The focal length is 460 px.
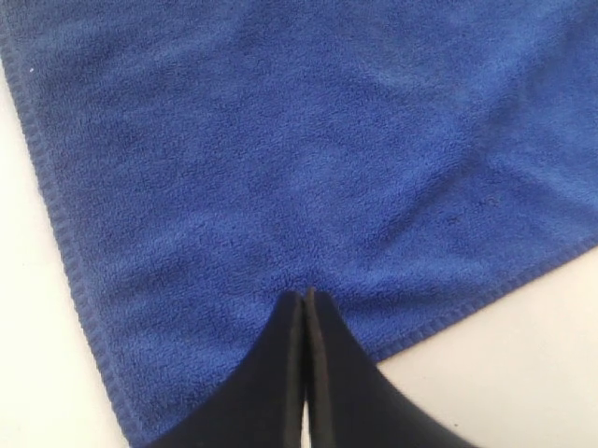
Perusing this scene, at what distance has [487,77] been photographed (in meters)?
0.192

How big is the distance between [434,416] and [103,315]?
0.115 m

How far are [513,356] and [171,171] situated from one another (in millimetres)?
139

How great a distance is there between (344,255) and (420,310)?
0.108 feet

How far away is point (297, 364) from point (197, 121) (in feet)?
0.373

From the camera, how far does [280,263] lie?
16.3cm

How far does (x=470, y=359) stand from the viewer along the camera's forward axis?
0.163m

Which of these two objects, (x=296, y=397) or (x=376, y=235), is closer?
(x=296, y=397)

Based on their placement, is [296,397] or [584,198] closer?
[296,397]

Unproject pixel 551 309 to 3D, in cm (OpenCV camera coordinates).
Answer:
(9.4, 3.9, 17.2)

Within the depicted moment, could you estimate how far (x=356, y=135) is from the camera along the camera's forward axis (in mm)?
179

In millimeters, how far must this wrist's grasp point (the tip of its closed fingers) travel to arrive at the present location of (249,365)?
39

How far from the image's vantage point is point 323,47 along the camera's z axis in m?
0.188

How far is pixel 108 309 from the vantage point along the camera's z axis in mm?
151

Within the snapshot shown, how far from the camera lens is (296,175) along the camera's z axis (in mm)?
172

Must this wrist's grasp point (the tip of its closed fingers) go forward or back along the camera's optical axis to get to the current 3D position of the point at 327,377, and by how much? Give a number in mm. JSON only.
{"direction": "back", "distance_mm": 42}

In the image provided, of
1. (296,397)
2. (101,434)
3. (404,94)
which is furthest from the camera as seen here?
(404,94)

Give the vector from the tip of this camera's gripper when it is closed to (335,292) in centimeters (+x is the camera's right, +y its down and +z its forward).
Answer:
(1.2, -0.1, 4.1)

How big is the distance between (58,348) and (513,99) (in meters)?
0.192

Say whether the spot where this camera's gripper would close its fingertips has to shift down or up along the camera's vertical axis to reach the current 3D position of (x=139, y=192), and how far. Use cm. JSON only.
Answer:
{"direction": "up", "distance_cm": 3.6}

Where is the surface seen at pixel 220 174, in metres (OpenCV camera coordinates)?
(-0.028, -0.011, 0.169)

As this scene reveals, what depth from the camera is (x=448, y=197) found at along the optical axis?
176 millimetres

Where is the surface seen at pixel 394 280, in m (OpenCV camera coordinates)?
(0.035, 0.027, 0.163)

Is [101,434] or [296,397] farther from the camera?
[101,434]

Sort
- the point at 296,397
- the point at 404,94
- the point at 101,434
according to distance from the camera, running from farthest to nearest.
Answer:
the point at 404,94, the point at 101,434, the point at 296,397

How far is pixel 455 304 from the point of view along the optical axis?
16.6cm

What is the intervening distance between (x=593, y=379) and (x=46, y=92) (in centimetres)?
22.4
